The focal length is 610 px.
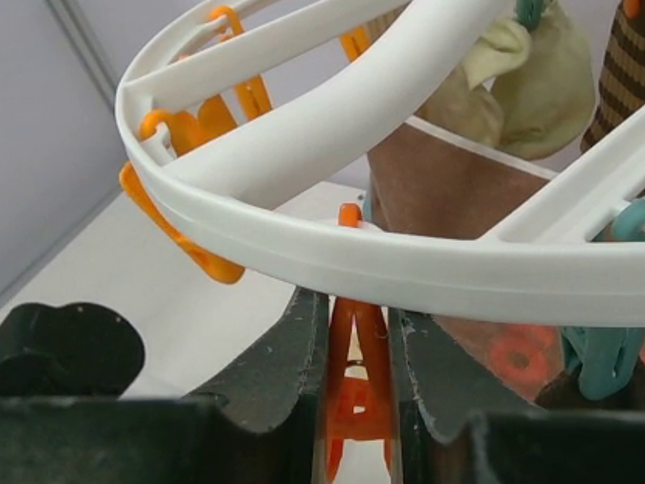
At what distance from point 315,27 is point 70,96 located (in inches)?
34.54

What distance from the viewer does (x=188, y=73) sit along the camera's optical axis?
0.640ft

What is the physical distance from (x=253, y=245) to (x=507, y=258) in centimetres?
5.0

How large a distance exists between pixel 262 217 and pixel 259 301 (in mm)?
651

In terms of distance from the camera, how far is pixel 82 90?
99.7 centimetres

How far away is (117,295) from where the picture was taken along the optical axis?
0.836m

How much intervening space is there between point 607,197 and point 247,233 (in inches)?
2.79

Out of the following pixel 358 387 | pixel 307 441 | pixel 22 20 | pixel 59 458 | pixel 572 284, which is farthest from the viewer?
pixel 22 20

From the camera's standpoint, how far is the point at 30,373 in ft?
1.006

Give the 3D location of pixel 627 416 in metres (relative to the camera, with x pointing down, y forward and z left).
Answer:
(0.010, 0.033, -0.017)

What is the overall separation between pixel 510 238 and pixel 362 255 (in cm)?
2.7

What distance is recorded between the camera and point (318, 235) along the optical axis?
0.112 metres

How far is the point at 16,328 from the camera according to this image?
0.316 metres

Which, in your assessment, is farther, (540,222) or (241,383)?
(540,222)

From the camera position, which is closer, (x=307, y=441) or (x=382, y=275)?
(x=307, y=441)

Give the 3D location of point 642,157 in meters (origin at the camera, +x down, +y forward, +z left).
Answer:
(-0.017, 0.119, -0.066)

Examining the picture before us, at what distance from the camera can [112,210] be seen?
97.0 centimetres

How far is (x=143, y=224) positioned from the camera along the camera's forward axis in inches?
36.54

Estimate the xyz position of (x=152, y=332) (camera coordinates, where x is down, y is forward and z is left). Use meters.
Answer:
(0.110, 0.772, 0.205)

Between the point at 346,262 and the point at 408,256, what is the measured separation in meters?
0.012

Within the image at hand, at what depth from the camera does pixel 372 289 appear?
11.3 centimetres

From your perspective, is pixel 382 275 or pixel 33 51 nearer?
pixel 382 275

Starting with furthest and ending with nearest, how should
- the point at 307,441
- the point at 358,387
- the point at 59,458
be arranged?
the point at 358,387 → the point at 307,441 → the point at 59,458
